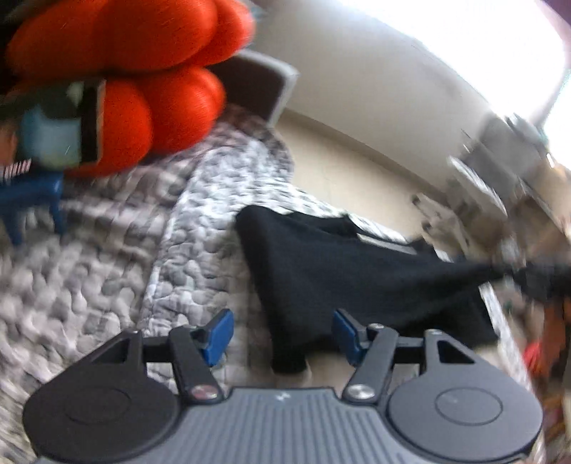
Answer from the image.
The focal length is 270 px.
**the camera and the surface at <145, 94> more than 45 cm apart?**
no

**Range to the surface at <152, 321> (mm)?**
~165 mm

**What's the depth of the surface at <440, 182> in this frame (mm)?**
~2037 mm

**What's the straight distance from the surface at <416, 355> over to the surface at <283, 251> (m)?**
~0.153 m

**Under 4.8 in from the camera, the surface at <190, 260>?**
no

